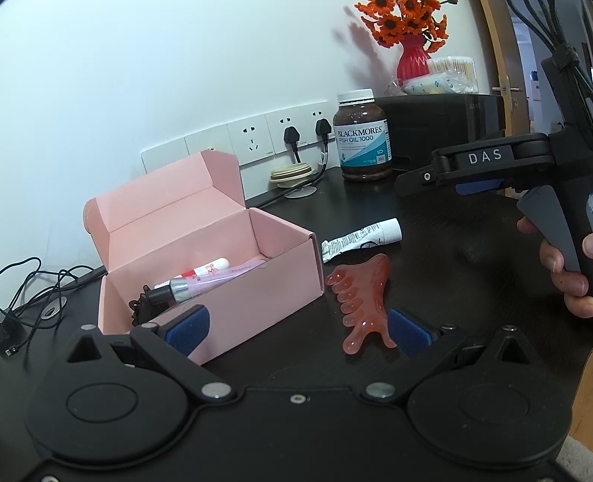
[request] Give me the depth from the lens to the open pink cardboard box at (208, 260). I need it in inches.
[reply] Depth: 11.4in.
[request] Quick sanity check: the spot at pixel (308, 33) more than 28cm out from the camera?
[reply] Yep.
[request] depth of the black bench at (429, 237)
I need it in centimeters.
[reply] 27.9cm.
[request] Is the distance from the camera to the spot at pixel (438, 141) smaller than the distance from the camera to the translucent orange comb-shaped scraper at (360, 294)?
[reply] Nope.
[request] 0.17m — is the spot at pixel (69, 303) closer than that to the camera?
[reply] Nope.
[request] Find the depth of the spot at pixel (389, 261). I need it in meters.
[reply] About 0.236m from the camera.
